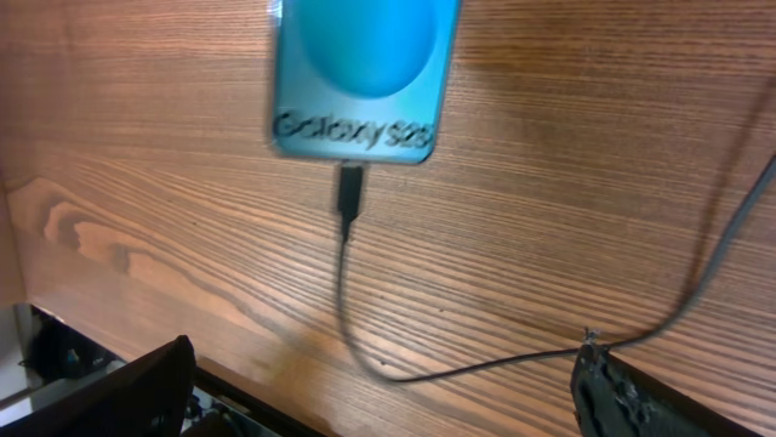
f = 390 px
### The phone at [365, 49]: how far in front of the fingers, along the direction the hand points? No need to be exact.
approx. 0.08 metres

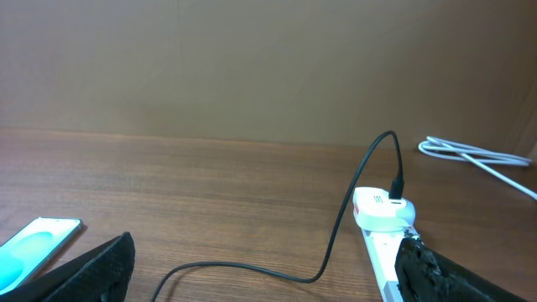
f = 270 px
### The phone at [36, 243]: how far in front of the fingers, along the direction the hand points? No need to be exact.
approx. 0.18 metres

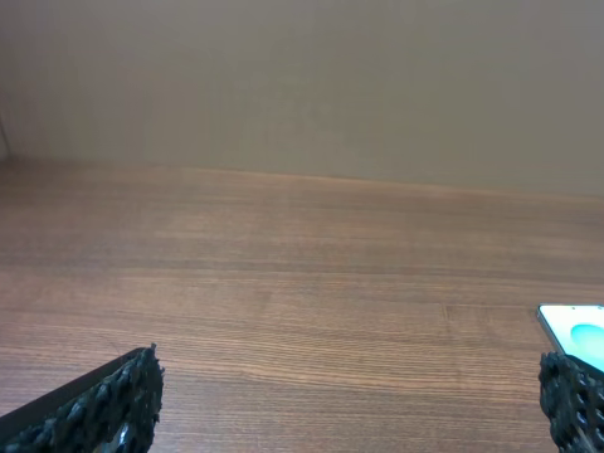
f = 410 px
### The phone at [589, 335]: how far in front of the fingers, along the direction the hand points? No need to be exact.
approx. 0.20 metres

